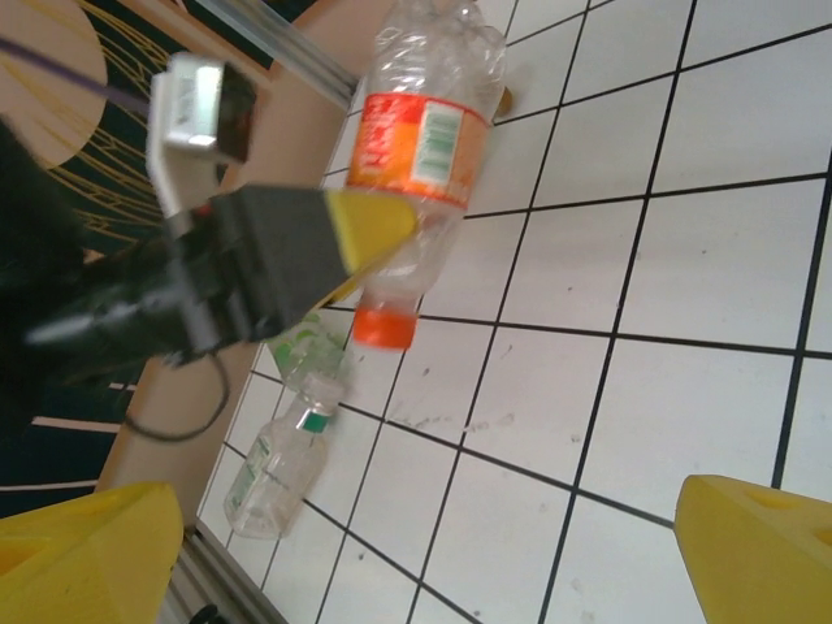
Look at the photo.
Input: Give me the depth of the green cap located at column 315, row 423. (in cm)
Output: 48.8
Input: Gripper needs to go left or right to reach the green cap located at column 315, row 423?
Output: left
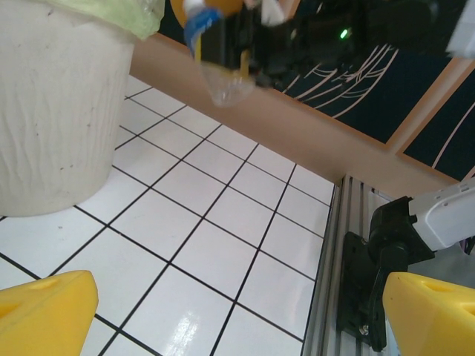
Input: Give me the depth of the crinkled yellow-green liner located at column 119, row 12. (in cm)
Output: 26.0
Input: Gripper needs to go left or right to reach the crinkled yellow-green liner located at column 119, row 12?
Output: left
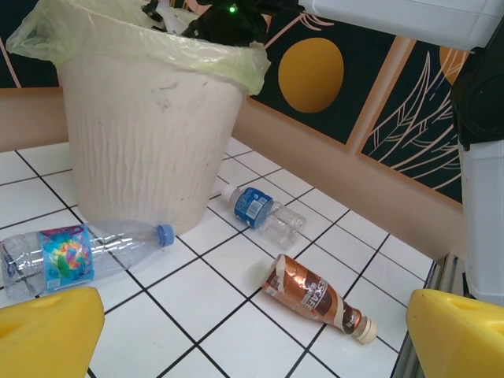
Input: Give me the depth of the glossy brown bottle located at column 315, row 293. (in cm)
Output: 41.0
Input: Gripper needs to go left or right to reach the glossy brown bottle located at column 315, row 293?
Output: right
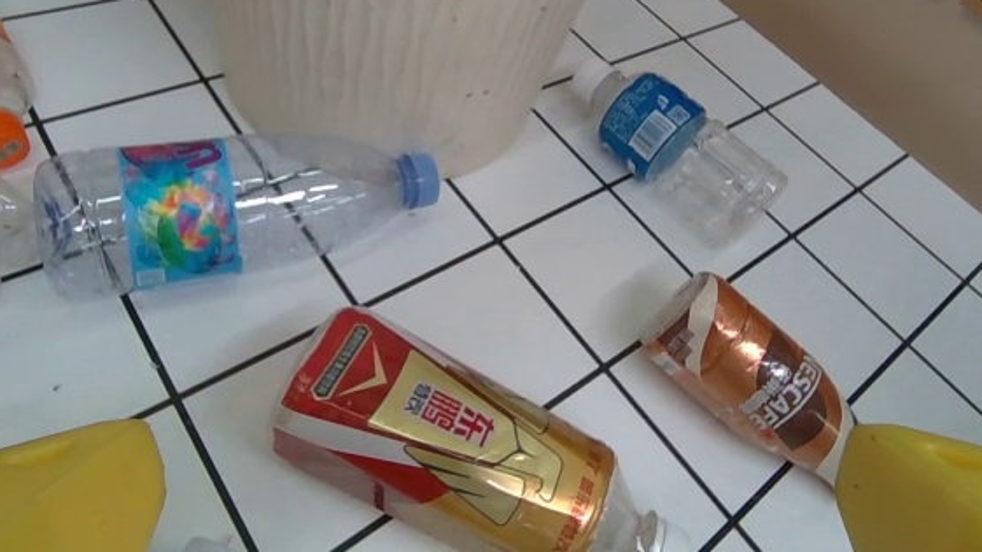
Input: Give me the depth of the red-and-gold bottle located at column 461, row 454. (in cm)
Output: 27.4
Input: Gripper needs to go left or right to reach the brown bottle located at column 757, row 379?
Output: right
